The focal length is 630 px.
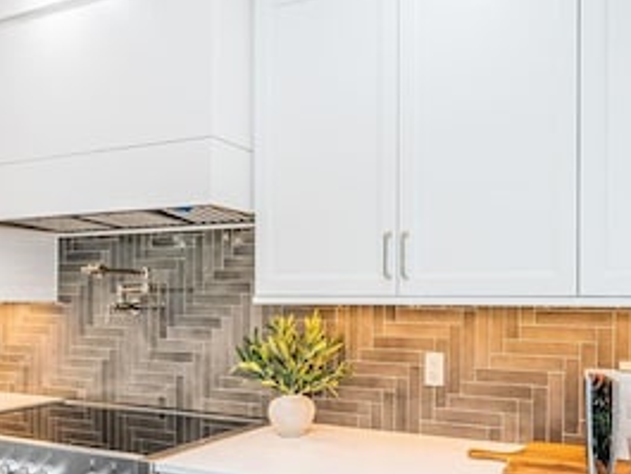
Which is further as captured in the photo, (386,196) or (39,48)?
(39,48)

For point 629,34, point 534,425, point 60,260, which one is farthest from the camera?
point 60,260

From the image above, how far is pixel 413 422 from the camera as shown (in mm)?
2168

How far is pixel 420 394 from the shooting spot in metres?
2.17

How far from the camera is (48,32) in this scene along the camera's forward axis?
2.56 meters

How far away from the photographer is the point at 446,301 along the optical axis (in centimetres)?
181

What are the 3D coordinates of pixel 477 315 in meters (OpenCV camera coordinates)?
(0.56, 0.27, 2.09)

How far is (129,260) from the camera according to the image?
2.96m

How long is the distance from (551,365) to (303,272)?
2.82 feet

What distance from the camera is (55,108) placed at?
8.18ft

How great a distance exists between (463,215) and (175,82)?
103cm

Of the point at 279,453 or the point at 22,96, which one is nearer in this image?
the point at 279,453

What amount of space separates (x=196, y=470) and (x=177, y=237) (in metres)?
1.24

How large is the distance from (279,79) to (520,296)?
3.51 feet

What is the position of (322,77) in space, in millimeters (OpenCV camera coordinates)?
(42, -487, 2111)

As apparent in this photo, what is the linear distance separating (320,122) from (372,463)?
107 cm

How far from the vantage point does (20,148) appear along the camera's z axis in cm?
258

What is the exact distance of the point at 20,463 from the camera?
84.3 inches

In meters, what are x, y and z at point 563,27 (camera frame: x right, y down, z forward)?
(0.67, -0.55, 1.71)

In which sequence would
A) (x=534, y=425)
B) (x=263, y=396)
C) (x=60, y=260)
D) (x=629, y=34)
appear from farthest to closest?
(x=60, y=260)
(x=263, y=396)
(x=534, y=425)
(x=629, y=34)

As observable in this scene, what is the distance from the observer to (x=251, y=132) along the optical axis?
2260 millimetres

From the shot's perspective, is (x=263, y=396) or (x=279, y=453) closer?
(x=279, y=453)

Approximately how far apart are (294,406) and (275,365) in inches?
6.4
